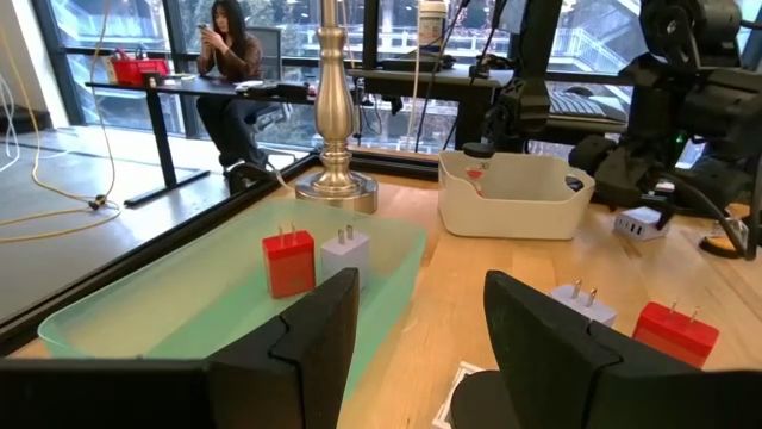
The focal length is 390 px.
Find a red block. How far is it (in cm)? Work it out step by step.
Position in the image: (289, 248)
Endpoints: (286, 234), (296, 293)
Size in the image = sqrt((296 - 286)^2 + (293 - 234)^2) = 60 px
Actual size: about 6.1 cm
Depth = focal length * actual size / size in the image = 390 * 6.1 / 60 = 39.6 cm
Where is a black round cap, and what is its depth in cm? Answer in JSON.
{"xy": [474, 149], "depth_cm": 58.5}
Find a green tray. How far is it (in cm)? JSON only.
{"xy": [170, 314], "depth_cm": 33.9}
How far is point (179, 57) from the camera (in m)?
3.452
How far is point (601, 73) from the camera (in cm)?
300.6
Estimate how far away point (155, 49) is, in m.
3.450
